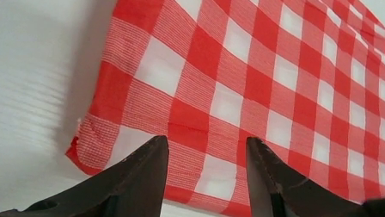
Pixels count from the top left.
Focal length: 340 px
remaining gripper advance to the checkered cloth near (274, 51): 5.7 inches
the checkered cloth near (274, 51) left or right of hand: right
